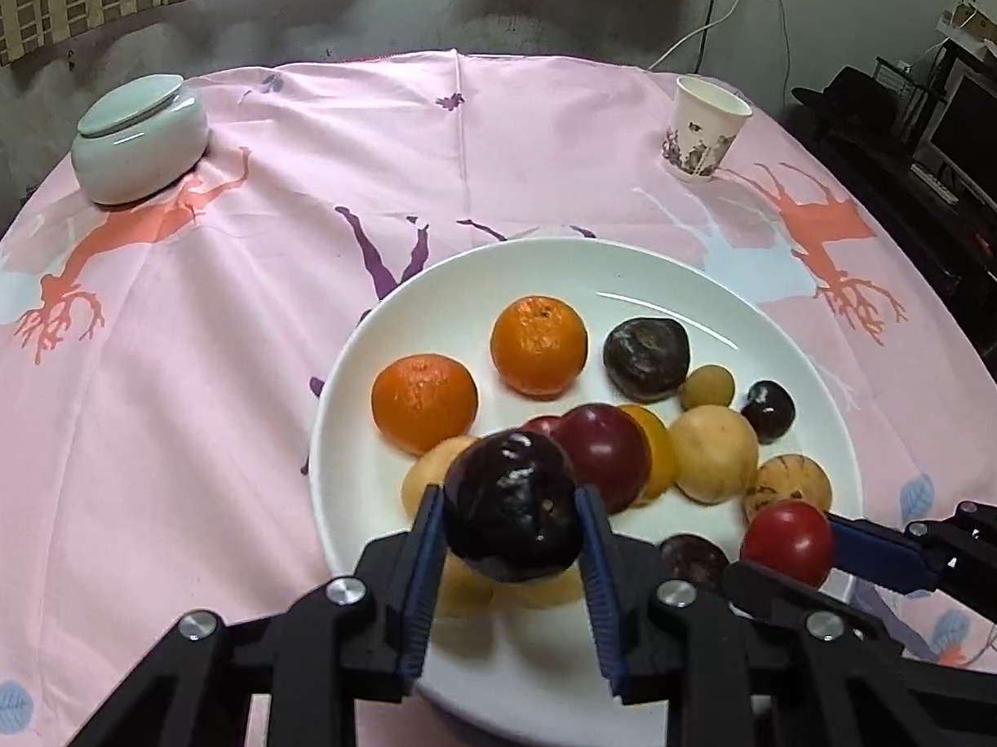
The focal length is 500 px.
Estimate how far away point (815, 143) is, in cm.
101.1
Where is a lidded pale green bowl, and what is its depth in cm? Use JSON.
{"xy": [139, 134], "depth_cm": 29.3}
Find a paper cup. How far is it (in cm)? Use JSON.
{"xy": [706, 126], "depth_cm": 36.6}
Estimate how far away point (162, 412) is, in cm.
21.7
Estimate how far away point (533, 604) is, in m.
0.184
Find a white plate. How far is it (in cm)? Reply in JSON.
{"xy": [673, 277], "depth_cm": 28.0}
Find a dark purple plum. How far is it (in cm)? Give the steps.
Location: (511, 506)
Endpoints: (501, 431), (519, 583)
Size in the image = √((519 − 501)² + (583 − 431)²) = 153 px
Actual size ≈ 3.5 cm
Distance from the camera = focal length × actual size / size in the image = 500 × 3.5 / 153 = 11.4 cm
